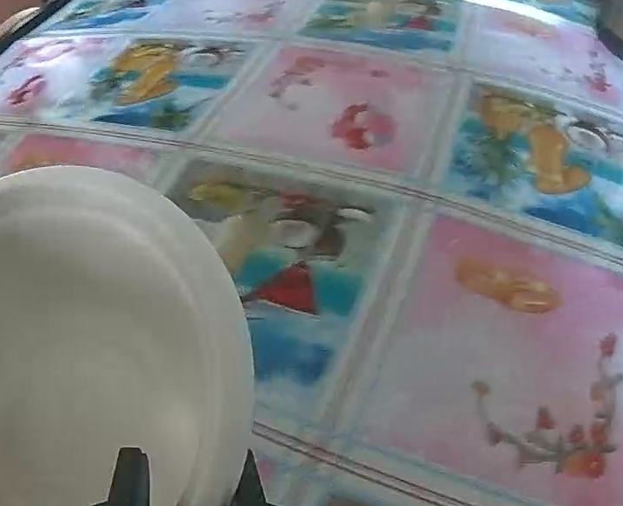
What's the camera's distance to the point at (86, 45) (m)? 0.445
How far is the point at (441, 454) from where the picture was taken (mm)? 193
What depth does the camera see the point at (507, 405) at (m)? 0.205
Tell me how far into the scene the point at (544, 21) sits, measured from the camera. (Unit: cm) 43.4
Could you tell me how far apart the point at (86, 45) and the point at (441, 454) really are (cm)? 44.7
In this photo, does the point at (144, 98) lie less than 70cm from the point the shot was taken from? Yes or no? Yes.
